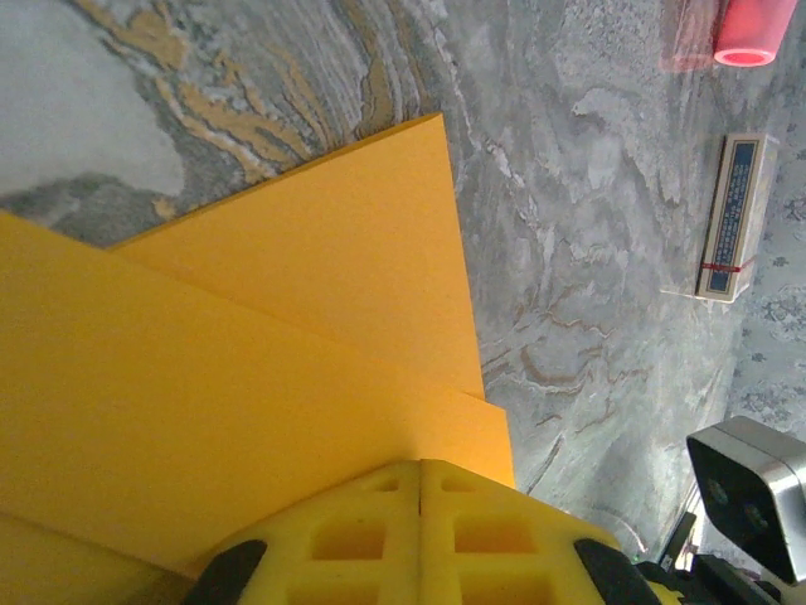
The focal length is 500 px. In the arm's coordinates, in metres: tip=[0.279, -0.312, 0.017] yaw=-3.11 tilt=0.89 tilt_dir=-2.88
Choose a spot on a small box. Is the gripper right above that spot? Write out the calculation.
Small box: pixel (748, 154)
Going straight down, the gripper lands at: (400, 481)
Offset right in the picture ≈ 0.252 m
Offset up in the picture ≈ 0.064 m
Picture right, in the arm's axes = (cos(yaw), sin(yaw)) = (cos(-3.11), sin(-3.11)) = (-1.000, -0.032)
Picture up, in the arm's axes = (-sin(yaw), cos(yaw)) = (0.032, -1.000)
Move = offset right * picture right + offset up * picture up = 0.252 * (-1.000, -0.032) + 0.064 * (0.032, -1.000) = (-0.250, -0.072) m
Goal = tip + move = (0.279, -0.312) + (-0.250, -0.072) = (0.029, -0.384) m
Length of the move = sqrt((-0.250)^2 + (-0.072)^2) = 0.260 m
Lined up (within 0.02 m)? 0.260 >= 0.02, so no
